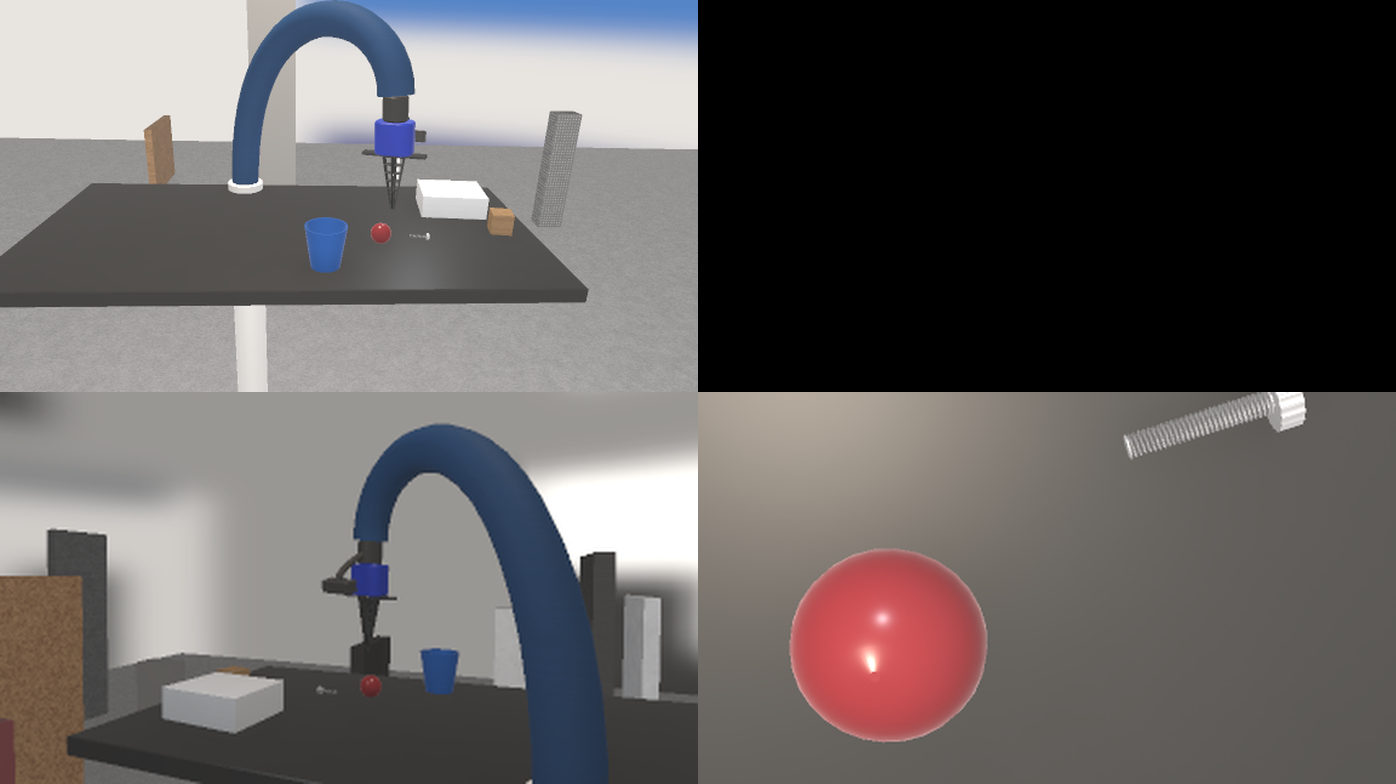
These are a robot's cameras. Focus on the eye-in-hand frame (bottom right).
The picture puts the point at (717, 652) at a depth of 21.2 centimetres.
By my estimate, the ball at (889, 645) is 16.9 centimetres from the camera.
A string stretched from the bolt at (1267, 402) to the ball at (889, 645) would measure 9.9 centimetres.
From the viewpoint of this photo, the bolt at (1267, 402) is 19.2 centimetres away.
